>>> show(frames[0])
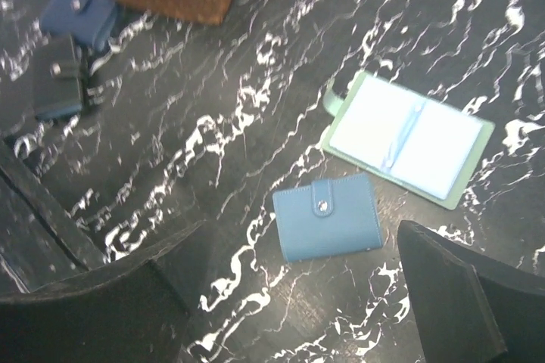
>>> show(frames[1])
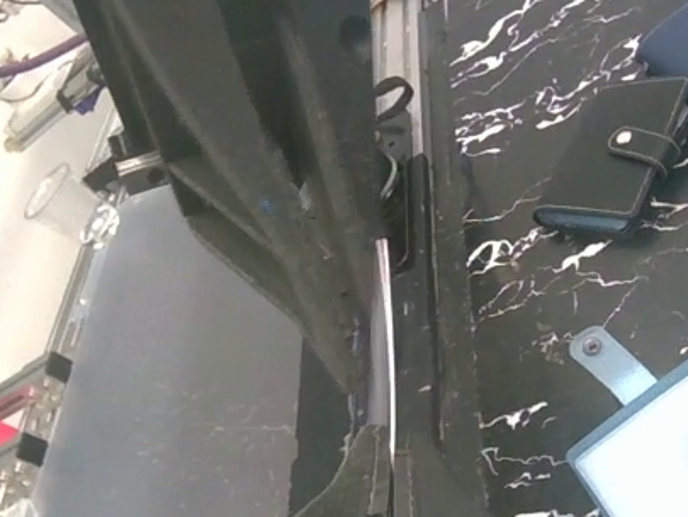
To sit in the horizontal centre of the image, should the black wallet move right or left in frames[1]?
left
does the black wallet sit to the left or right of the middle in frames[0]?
left
